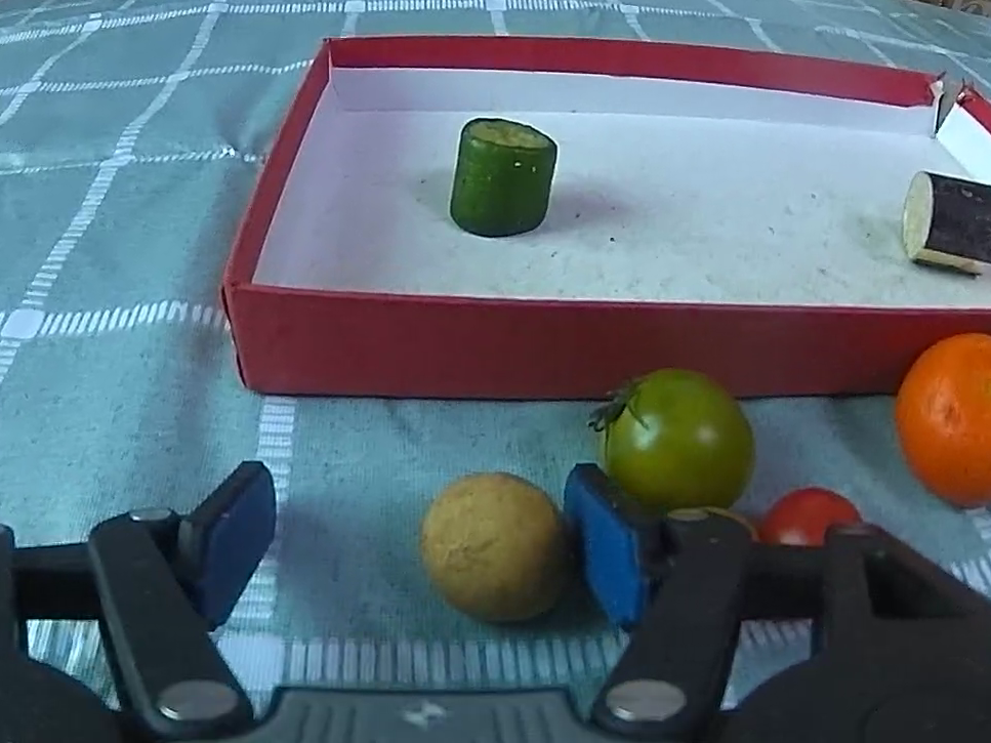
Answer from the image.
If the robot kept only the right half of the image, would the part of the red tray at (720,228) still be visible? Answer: yes
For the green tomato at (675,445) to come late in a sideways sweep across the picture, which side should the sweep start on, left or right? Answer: left
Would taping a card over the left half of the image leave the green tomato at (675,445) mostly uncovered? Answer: yes
